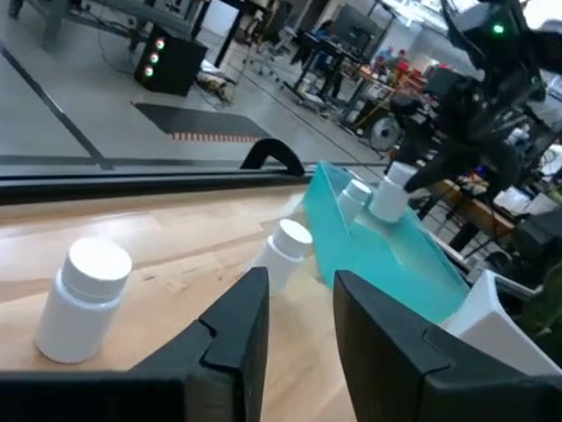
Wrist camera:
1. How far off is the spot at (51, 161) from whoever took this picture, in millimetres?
1982 mm
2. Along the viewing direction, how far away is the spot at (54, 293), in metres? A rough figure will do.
0.23 m
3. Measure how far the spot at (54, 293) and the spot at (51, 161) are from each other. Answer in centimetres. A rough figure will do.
204 cm
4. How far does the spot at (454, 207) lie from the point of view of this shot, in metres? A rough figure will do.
1.79 m
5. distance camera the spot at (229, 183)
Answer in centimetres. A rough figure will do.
58 cm
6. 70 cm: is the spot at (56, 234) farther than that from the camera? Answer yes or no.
no
